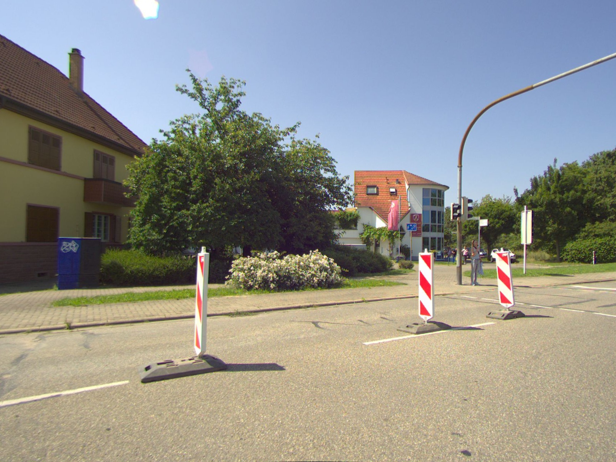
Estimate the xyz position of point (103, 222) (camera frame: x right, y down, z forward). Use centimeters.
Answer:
(-1132, -47, 2126)

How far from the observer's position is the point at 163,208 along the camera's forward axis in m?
14.3

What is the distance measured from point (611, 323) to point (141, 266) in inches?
505

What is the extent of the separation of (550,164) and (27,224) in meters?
43.3

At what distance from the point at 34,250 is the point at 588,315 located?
757 inches

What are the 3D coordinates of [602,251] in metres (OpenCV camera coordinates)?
(26.75, 1.79, 33.78)

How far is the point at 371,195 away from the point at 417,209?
17.2 ft

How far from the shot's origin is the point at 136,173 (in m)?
14.8

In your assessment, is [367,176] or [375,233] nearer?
[375,233]

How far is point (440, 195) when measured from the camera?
141ft

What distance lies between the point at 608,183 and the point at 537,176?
20.4 feet

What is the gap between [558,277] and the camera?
15572 mm

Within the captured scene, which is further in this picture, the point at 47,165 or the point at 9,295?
the point at 47,165

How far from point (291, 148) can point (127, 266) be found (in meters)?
9.41

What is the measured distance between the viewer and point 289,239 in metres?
17.1

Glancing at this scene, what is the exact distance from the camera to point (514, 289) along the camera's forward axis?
38.3 feet

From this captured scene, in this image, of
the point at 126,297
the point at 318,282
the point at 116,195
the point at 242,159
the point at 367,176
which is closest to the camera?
the point at 126,297

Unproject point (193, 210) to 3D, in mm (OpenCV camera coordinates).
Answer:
(-4173, -737, 13877)

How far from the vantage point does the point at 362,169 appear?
46.1 metres

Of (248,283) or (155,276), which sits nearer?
(248,283)

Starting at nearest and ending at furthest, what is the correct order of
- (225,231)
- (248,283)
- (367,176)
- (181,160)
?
1. (248,283)
2. (225,231)
3. (181,160)
4. (367,176)

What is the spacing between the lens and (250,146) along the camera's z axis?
15.7 metres

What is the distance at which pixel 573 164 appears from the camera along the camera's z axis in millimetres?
40443
